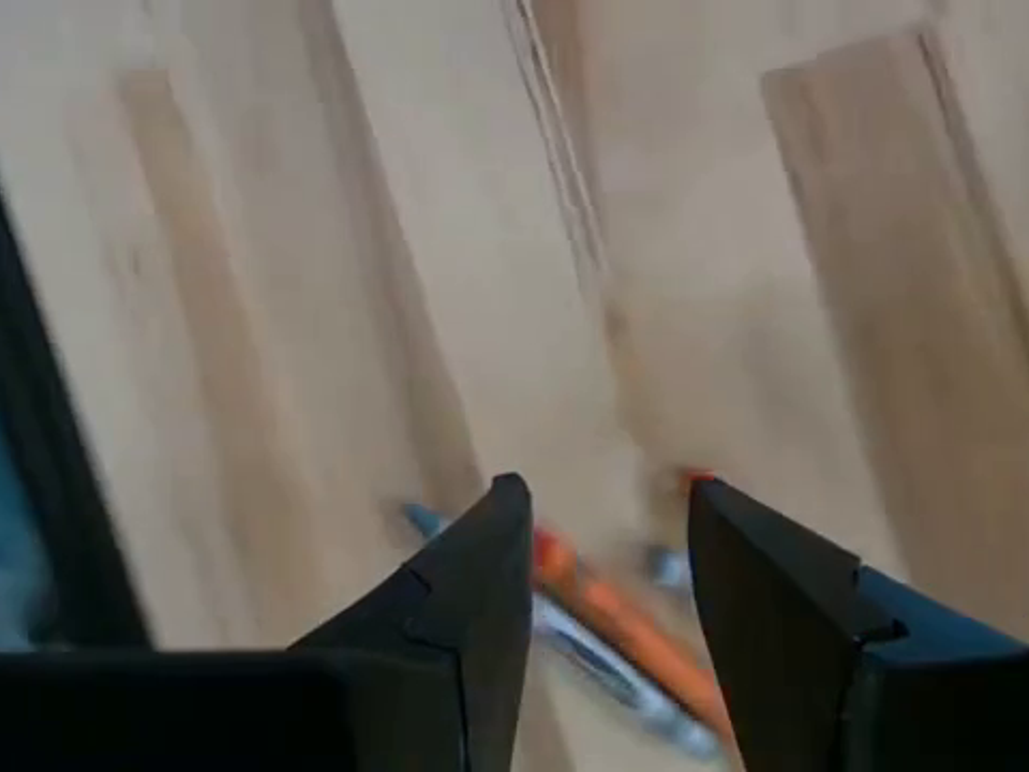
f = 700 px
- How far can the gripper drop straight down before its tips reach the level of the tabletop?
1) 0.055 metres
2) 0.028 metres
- 1
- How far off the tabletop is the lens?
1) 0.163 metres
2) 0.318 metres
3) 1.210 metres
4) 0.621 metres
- 1
